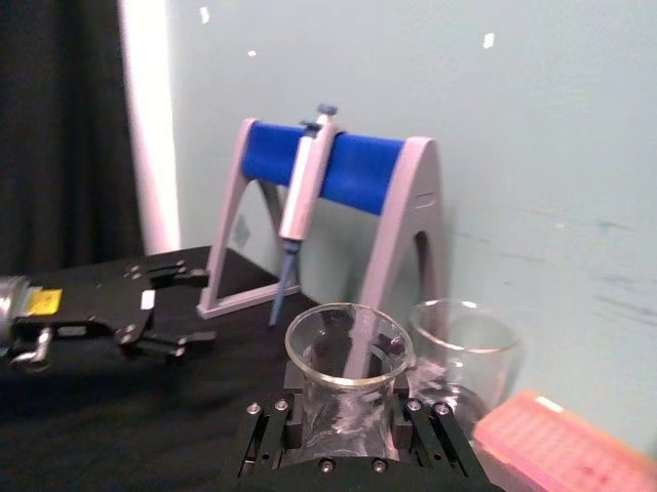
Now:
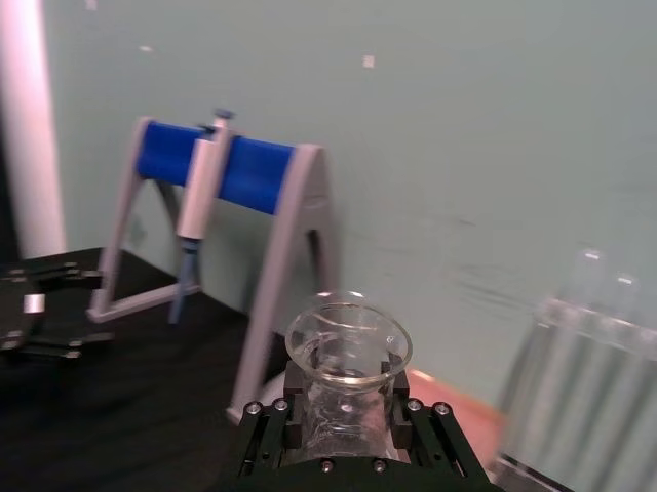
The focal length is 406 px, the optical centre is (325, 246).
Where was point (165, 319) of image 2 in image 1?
[266, 319]
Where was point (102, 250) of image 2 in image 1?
[210, 249]
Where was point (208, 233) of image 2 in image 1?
[310, 233]
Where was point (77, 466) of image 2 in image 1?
[182, 460]
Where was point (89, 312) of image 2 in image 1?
[198, 307]
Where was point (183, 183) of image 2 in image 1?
[286, 183]
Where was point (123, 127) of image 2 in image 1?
[231, 131]
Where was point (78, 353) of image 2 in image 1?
[184, 350]
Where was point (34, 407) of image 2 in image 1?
[148, 396]
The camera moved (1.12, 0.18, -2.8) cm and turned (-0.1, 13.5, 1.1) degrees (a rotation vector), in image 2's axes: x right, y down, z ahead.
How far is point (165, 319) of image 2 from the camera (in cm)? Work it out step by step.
Same point in image 1: (266, 319)
Lens distortion: small
With the camera's turn undone = (266, 319) rotated by (0.1, -13.5, -1.1) degrees = (164, 325)
Disparity in y = 325 - 319 = 6 px, too small to triangulate
Depth by eye: about 57.4 cm
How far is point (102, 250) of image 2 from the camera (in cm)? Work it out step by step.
Same point in image 1: (210, 249)
Lens distortion: small
With the camera's turn undone = (210, 249) rotated by (0.1, -13.5, -1.1) degrees = (97, 252)
Disparity in x = 97 - 102 = -5 px, too small to triangulate
Depth by eye: about 78.3 cm
